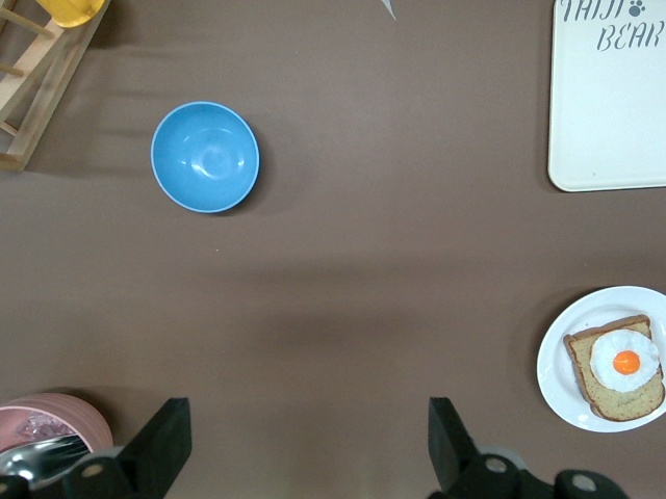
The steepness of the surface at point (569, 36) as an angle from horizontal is 0°.
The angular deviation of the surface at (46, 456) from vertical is 68°.
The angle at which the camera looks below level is 80°.
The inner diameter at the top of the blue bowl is 13 cm.
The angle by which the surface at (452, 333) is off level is 0°.
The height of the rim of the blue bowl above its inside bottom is 3 cm.
